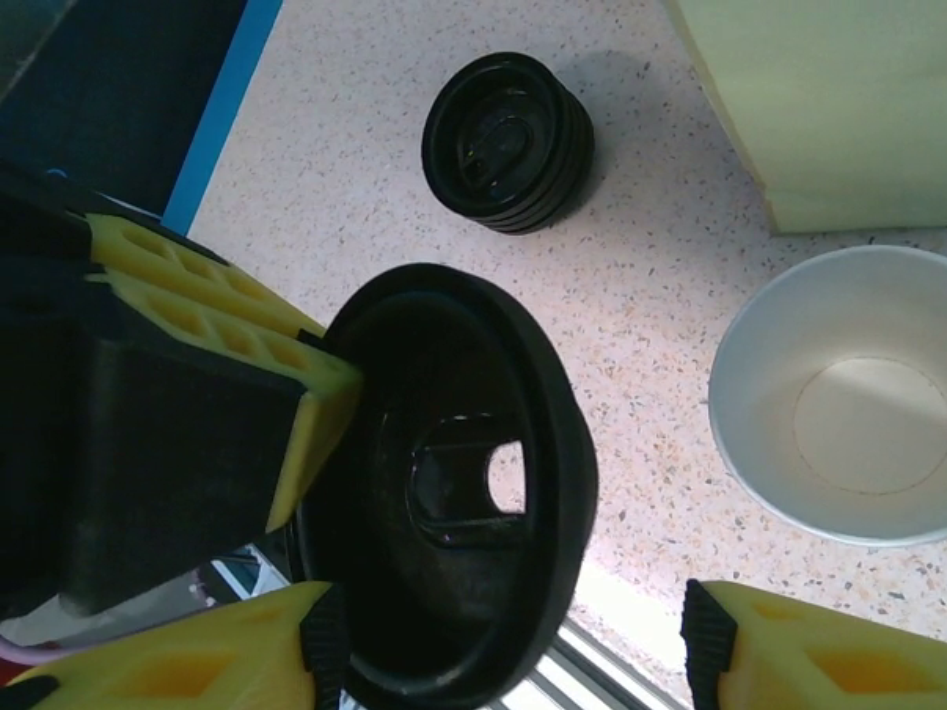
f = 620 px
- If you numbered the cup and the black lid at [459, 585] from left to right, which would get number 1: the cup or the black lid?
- The black lid
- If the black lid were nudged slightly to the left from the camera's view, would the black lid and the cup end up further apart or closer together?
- Further apart
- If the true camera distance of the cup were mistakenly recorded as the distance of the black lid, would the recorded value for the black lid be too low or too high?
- Too high
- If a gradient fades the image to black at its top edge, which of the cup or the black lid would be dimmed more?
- The cup
